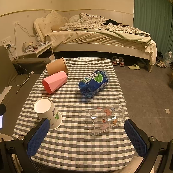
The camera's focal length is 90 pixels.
**Question:** Can you estimate how far the white paper cup near x=48, y=113 is from the pink faceted cup near x=55, y=82?
**Answer:** 6 inches

**Question:** With the gripper opened to 4 inches, will the blue printed cup near x=94, y=84 fit between the fingers?
**Answer:** yes

**Question:** What distance is the blue printed cup near x=94, y=84 from the camera at?
**Answer:** 12 inches

**Question:** Does the white paper cup near x=48, y=113 or the brown paper cup near x=57, y=66 sit farther from the camera?
**Answer:** the brown paper cup

**Question:** The blue printed cup near x=94, y=84: how long?
**Answer:** 5 inches

